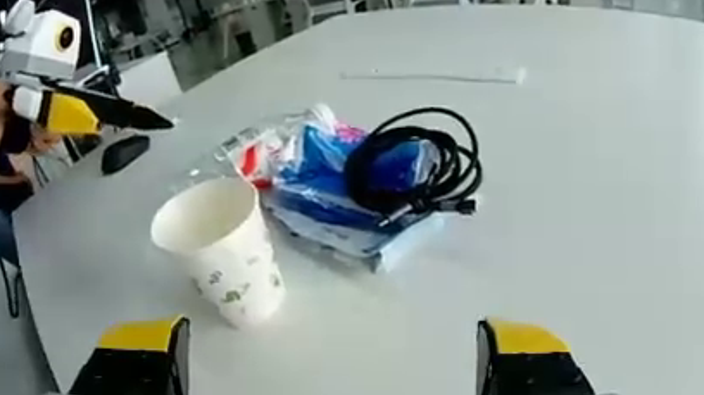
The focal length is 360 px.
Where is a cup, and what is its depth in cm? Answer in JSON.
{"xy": [223, 245], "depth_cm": 18.1}
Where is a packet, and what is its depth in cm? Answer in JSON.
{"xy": [330, 194], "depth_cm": 29.4}
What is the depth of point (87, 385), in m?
0.060
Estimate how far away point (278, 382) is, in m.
0.180
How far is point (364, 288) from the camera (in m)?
0.226
